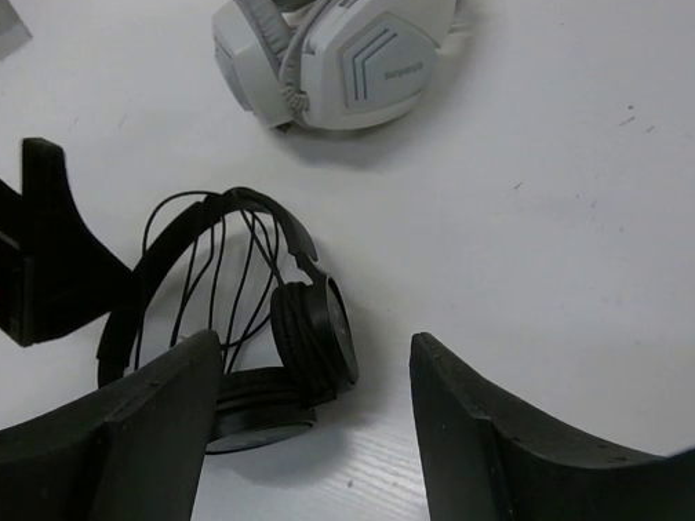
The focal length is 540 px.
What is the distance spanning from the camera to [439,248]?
345 mm

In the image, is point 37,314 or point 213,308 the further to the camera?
point 213,308

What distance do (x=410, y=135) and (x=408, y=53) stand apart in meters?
0.060

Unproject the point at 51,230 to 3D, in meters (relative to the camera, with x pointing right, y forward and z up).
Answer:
(-0.145, 0.260, 0.014)

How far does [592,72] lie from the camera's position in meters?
0.377

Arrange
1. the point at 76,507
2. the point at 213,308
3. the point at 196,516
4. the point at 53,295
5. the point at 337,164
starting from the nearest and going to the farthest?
the point at 76,507, the point at 53,295, the point at 196,516, the point at 213,308, the point at 337,164

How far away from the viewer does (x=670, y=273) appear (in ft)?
0.968

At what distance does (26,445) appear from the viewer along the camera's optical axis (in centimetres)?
6.9

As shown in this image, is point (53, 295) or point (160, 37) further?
point (160, 37)

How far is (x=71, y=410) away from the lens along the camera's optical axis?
88 mm

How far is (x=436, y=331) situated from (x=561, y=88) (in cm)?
19.6

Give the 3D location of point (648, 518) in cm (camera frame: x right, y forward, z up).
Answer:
(2.4, 4.2, -2.0)

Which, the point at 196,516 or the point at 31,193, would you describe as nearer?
the point at 31,193

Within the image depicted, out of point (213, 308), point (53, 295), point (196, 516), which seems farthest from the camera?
point (213, 308)

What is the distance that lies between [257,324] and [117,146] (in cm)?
25.6

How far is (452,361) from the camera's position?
4.56 inches

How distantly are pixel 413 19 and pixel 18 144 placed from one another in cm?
43.5

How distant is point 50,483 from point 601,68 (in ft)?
1.346

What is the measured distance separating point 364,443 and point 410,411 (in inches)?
1.21

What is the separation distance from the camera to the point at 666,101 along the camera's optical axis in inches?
13.70

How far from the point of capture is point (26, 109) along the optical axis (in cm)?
58.1

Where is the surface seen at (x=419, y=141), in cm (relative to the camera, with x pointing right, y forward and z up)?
(5.2, 39.3, 8.6)

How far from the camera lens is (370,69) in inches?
13.67
